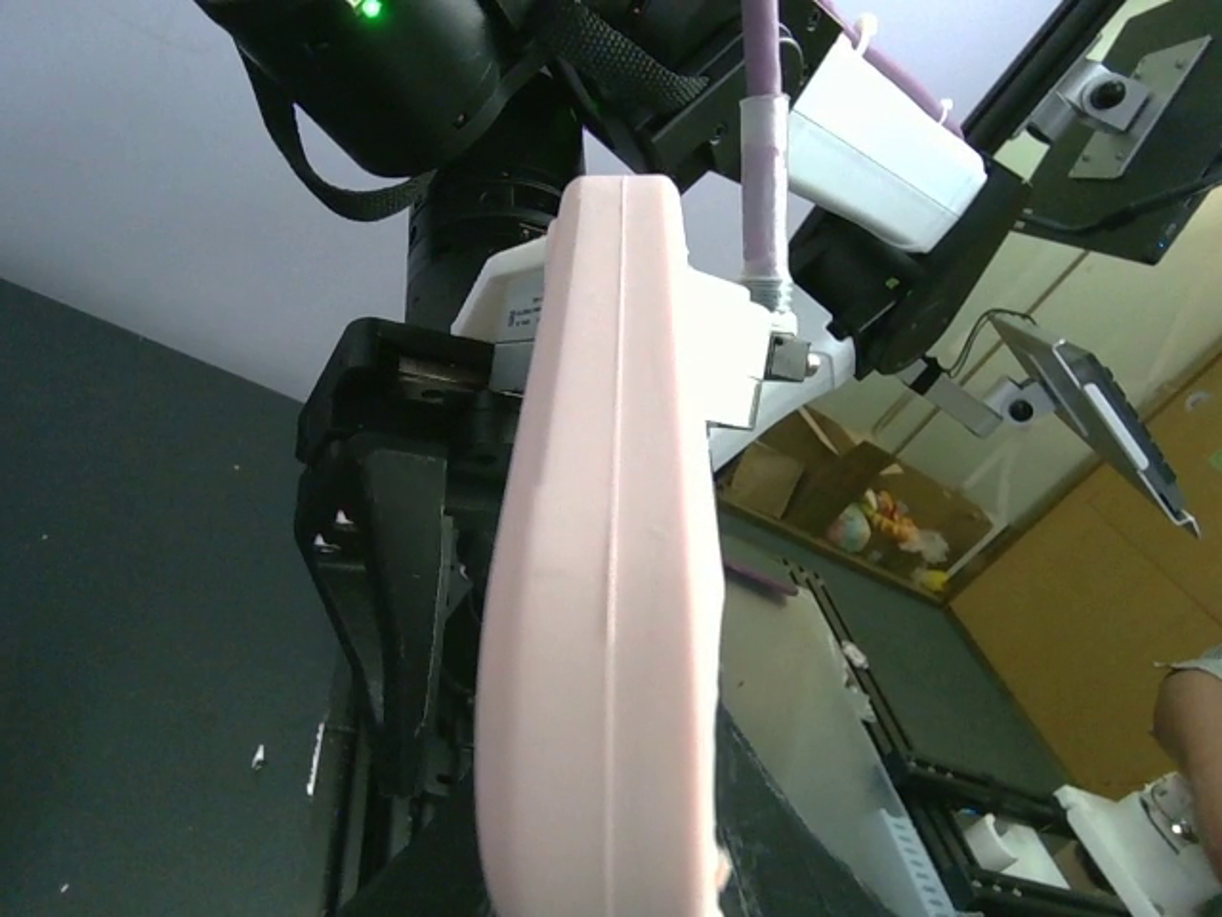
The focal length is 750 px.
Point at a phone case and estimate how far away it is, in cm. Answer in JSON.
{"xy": [602, 575], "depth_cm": 6.2}
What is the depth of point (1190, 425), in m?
3.167
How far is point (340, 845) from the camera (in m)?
0.381
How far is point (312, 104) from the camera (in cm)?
18.1
